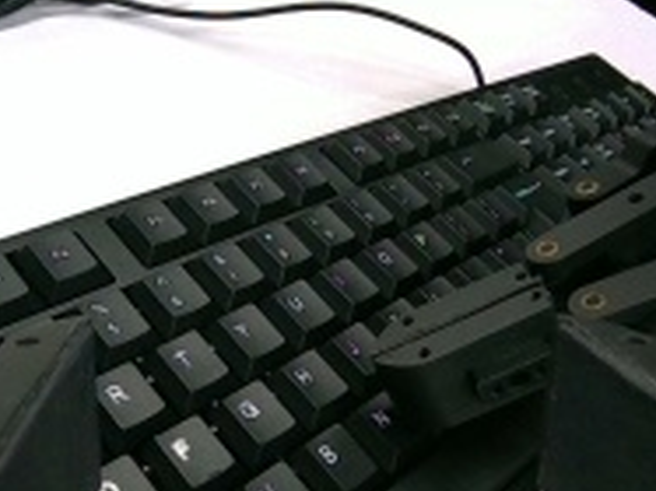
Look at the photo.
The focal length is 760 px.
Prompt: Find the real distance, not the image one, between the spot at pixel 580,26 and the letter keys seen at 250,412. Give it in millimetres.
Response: 391

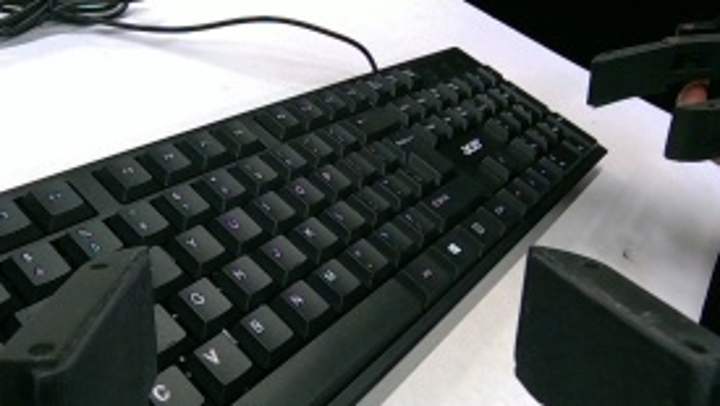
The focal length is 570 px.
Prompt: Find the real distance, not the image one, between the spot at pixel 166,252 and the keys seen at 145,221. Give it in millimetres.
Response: 14

